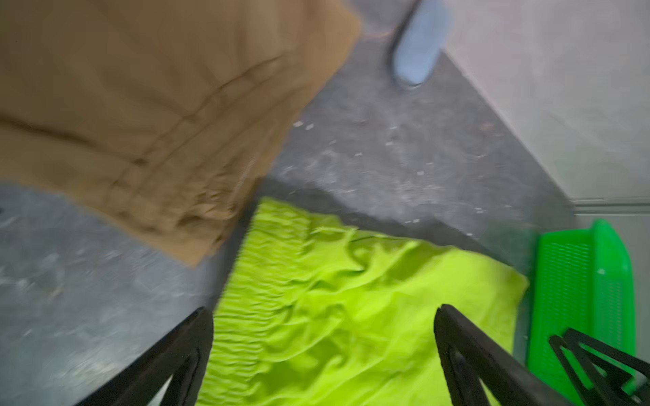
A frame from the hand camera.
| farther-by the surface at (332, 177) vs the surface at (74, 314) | 10.7 centimeters |
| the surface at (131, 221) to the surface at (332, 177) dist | 19.0 centimeters |
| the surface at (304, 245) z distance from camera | 20.3 centimeters |
